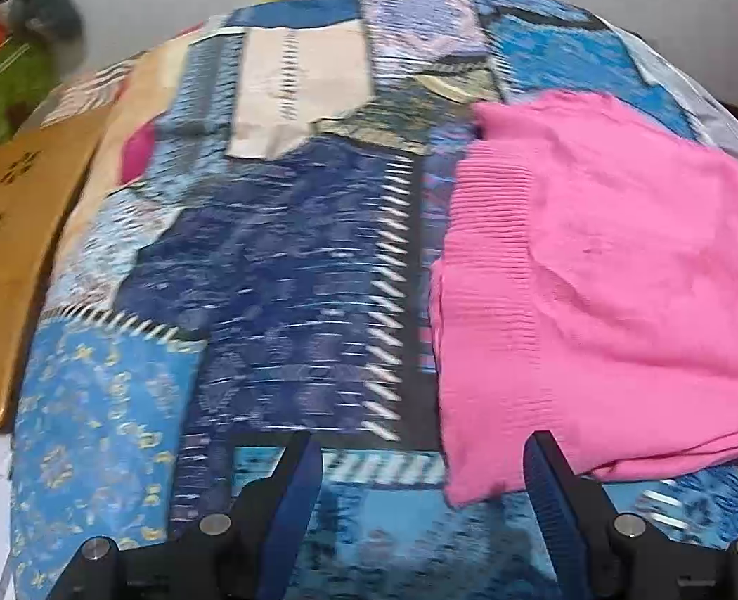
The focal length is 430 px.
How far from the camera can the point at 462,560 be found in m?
0.137

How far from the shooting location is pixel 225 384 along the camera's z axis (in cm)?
22.1

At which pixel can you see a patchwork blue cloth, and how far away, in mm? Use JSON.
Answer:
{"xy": [295, 301], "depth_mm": 237}

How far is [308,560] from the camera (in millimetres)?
154

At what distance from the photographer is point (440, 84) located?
0.439m

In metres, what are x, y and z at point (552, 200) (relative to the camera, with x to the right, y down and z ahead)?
(0.109, -0.062, 0.241)

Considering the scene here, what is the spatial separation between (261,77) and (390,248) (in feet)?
1.240

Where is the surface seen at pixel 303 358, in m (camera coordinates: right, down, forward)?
(-0.033, 0.029, 0.213)

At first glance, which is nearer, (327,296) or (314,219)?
(327,296)

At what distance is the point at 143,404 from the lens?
0.239 m

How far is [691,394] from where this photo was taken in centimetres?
15.5

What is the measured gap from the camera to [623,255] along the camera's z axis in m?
0.210

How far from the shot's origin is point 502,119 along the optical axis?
1.010 ft

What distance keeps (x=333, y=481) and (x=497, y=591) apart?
0.272 feet

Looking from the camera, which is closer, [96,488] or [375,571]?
[375,571]

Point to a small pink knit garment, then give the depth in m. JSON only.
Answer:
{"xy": [606, 301], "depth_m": 0.188}

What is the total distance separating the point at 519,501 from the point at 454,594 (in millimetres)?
45

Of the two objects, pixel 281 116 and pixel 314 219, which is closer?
pixel 314 219

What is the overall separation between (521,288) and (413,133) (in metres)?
0.219
